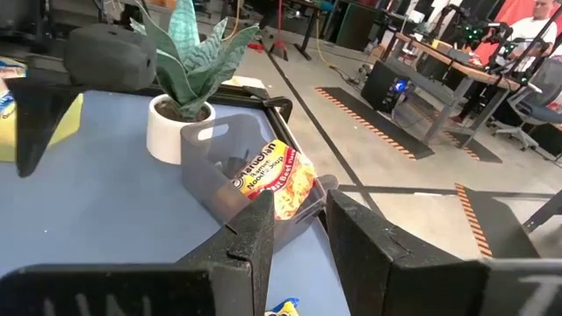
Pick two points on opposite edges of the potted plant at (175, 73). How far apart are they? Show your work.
Physical size ≈ 20.4 cm
Opposite edges: (146, 146), (196, 21)
Size in the image = sqrt((196 - 146)^2 + (146 - 21)^2) = 135 px
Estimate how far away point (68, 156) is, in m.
0.39
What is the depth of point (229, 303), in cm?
4.5
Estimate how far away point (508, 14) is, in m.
3.05
